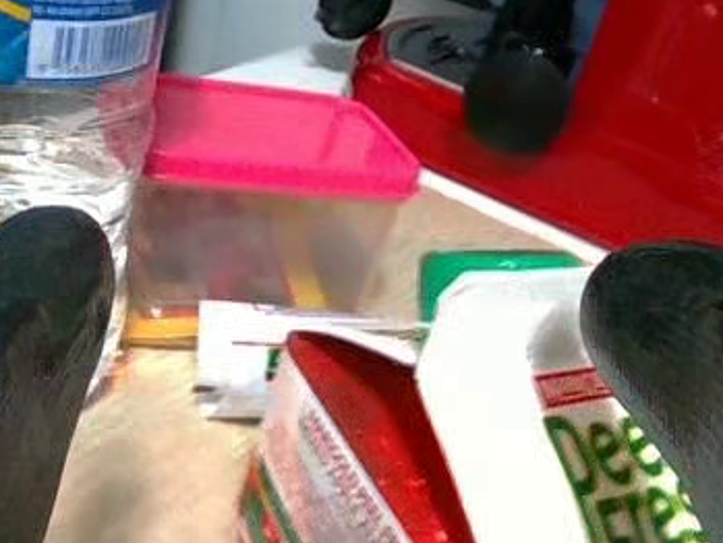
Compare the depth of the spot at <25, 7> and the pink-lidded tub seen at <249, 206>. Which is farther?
The pink-lidded tub seen at <249, 206>.
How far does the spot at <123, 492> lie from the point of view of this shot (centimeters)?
19.7cm.
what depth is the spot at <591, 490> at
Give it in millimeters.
116mm.
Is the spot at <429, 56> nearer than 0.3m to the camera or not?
Nope.
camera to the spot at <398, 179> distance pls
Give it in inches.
9.2in.
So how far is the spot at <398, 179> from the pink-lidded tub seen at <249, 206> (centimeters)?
4.3cm.
